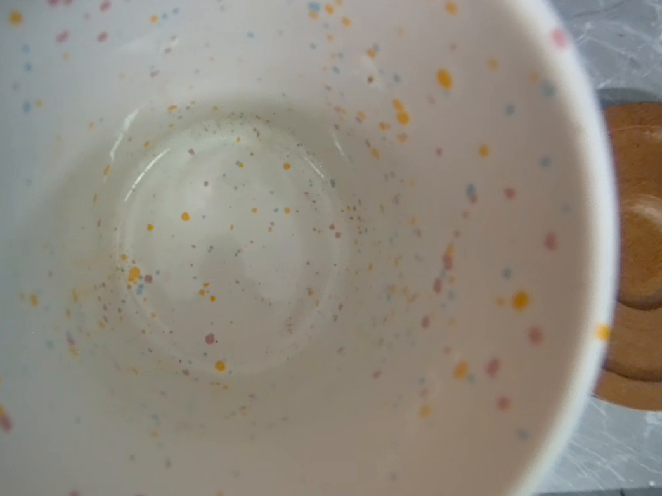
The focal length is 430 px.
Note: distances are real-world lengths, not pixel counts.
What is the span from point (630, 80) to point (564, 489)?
0.514 ft

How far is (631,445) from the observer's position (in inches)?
7.75

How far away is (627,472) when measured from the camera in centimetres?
19.6

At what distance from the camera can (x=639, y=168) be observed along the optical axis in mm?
194

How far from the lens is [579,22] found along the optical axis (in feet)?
0.66

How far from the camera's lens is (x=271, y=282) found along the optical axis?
13.7 cm

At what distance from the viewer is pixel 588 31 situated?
0.20m

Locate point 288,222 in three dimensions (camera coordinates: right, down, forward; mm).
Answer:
(-15, -8, 138)

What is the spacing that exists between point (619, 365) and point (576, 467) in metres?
0.04

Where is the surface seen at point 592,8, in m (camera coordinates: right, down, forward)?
(0.104, -0.093, 0.203)

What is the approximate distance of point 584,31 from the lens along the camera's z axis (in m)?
0.20

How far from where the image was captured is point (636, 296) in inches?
7.64

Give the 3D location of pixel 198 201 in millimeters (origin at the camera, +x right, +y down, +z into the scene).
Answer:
(-43, -14, 132)

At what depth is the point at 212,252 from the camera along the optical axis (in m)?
0.13
